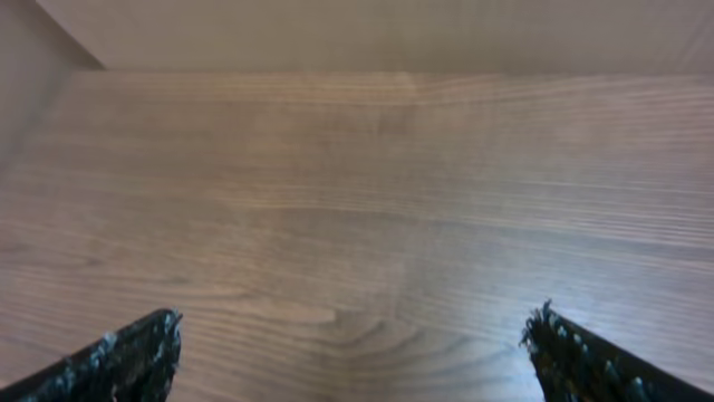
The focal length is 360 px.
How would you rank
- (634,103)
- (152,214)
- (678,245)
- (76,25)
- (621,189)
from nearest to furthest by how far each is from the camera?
(678,245), (621,189), (634,103), (152,214), (76,25)

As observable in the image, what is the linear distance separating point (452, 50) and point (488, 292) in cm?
23.0

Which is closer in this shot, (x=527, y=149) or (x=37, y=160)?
(x=527, y=149)

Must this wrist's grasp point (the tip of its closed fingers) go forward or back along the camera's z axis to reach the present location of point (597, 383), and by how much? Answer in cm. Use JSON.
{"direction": "back", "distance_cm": 2.4}

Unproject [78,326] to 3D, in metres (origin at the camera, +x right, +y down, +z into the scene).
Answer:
(-0.265, 0.119, 0.340)

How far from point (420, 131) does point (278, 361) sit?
239 mm

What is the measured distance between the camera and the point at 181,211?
0.372 m

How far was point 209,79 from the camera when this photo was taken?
45.3 cm

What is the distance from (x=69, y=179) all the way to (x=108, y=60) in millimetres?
182

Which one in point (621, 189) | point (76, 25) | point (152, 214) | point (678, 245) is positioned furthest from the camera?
point (76, 25)

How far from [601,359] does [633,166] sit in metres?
0.289

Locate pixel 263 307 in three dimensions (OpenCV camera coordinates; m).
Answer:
(-0.081, 0.090, 0.308)

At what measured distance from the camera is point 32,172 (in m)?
0.449

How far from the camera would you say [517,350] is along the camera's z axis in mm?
254

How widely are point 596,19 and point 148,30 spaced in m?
0.466

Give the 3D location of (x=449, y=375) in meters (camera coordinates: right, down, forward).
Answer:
(0.064, 0.124, 0.257)

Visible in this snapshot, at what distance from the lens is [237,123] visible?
0.409m

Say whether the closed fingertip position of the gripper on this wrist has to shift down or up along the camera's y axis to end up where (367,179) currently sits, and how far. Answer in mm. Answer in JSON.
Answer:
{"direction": "up", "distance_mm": 55}

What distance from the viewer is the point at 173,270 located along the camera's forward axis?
34.4 cm

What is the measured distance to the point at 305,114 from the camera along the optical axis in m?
0.393

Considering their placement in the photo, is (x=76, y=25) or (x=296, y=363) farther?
(x=76, y=25)

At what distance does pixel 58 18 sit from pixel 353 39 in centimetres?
37.9

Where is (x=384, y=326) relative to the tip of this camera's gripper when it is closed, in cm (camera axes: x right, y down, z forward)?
(2.1, 6.3, 18.6)

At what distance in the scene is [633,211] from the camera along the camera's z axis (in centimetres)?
27.7

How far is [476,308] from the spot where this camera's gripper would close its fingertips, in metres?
0.203

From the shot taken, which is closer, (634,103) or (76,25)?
(634,103)

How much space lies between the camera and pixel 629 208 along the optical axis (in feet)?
0.914
